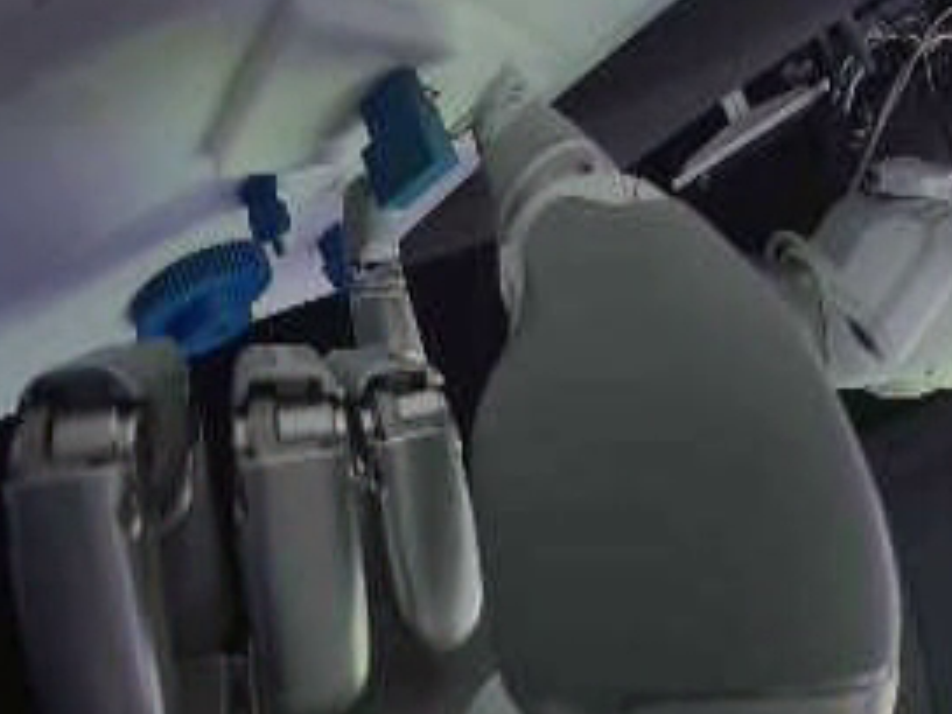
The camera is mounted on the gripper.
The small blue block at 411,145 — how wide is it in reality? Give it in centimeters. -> 2.1 centimeters.
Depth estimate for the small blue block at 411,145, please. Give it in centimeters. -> 11.5 centimeters.
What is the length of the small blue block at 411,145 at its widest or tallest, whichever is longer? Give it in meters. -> 0.030 meters.
